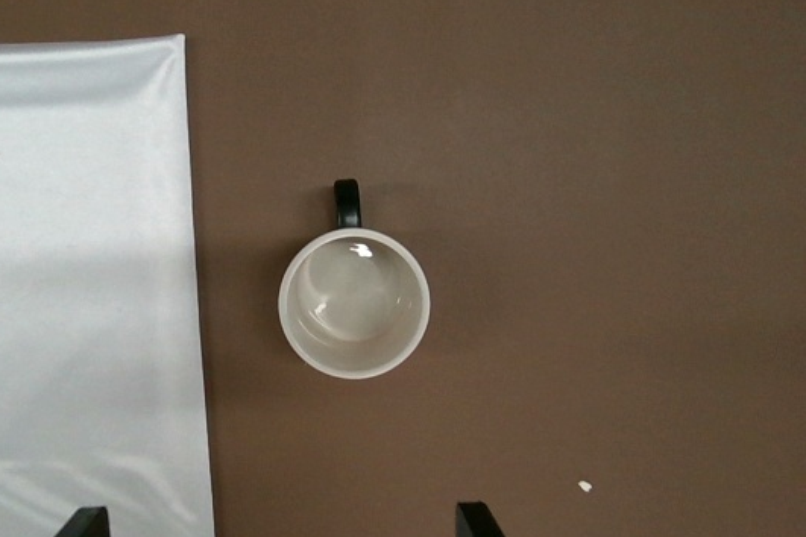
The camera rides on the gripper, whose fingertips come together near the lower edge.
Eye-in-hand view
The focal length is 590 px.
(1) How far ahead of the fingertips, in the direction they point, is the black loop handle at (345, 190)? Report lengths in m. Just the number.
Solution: 0.260
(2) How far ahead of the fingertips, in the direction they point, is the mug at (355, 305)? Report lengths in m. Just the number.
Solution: 0.293
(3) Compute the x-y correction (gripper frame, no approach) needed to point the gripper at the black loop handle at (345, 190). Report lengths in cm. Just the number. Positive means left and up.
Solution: (-2.8, 10.7)
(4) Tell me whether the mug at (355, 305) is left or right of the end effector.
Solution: right
